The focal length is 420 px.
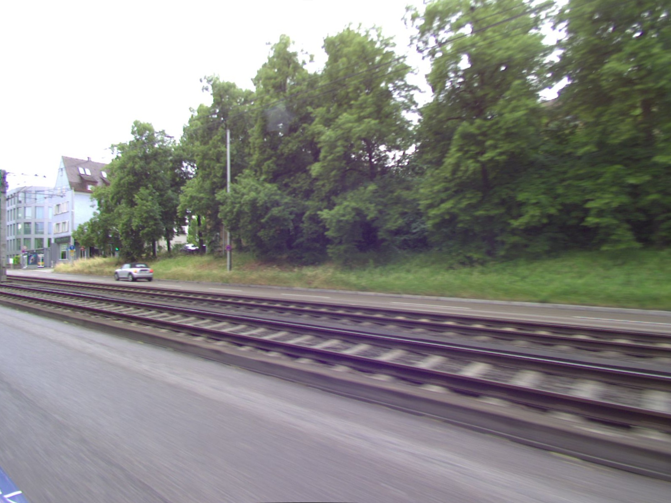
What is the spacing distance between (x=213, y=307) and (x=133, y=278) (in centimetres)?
2057

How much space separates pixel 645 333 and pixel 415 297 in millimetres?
10594

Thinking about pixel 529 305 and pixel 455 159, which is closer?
pixel 529 305

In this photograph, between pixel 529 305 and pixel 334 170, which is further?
pixel 334 170

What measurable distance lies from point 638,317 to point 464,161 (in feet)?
31.2

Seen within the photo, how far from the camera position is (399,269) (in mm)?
22881

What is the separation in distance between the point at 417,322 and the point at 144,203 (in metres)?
36.5

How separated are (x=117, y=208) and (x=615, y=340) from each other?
49.6m

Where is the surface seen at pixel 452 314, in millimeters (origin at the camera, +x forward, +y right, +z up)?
(12453, 3390, -1795)

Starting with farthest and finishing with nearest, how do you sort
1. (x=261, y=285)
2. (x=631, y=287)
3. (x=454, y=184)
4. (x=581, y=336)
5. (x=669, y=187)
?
(x=261, y=285)
(x=454, y=184)
(x=669, y=187)
(x=631, y=287)
(x=581, y=336)

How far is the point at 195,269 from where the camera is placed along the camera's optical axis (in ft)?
113

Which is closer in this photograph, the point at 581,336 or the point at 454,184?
the point at 581,336

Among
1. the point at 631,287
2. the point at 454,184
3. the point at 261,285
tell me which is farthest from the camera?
the point at 261,285

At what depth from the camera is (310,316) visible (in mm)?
10917

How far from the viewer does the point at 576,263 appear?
18.3 m

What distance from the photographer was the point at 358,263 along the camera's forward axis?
26.1 m

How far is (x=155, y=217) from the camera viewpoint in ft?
130

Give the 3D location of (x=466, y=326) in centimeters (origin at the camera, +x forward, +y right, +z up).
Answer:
(977, 296, -167)

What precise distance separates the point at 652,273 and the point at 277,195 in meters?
19.5

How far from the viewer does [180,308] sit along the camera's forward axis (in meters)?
12.5

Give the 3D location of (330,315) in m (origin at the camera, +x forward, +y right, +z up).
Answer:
(10.56, -0.14, -1.55)

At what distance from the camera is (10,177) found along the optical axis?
27.4 meters

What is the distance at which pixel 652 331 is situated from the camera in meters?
9.64
